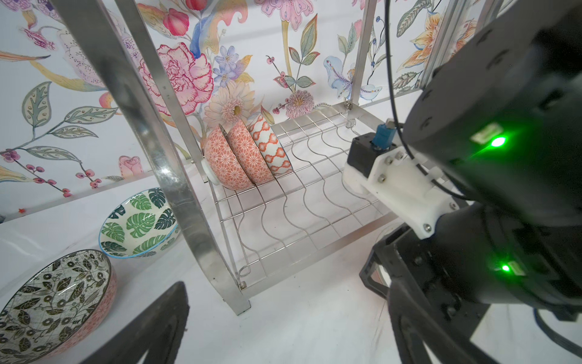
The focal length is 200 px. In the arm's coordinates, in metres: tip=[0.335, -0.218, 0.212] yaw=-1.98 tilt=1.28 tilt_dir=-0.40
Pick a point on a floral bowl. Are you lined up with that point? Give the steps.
Floral bowl: at (140, 230)
Spot straight below the gripper: (298, 361)
Error right in the picture: about -0.266 m
Error up in the picture: about 0.164 m
Picture right, in the arm's axes = (cos(yaw), sin(yaw)) = (cos(-1.98), sin(-1.98)) = (-0.398, -0.917)
Picture up, in the arm's axes = (-sin(yaw), cos(yaw)) = (0.917, -0.398)
Move = error right * picture right + error up * picture up = -0.266 * (-0.398, -0.917) + 0.164 * (0.917, -0.398) = (0.256, 0.179) m
Target = tip + move = (0.335, -0.218) + (0.256, 0.179) = (0.591, -0.039) m
Distance to move = sqrt(0.256^2 + 0.179^2) = 0.312 m
Lined up (within 0.02 m)? 0.312 >= 0.02, so no
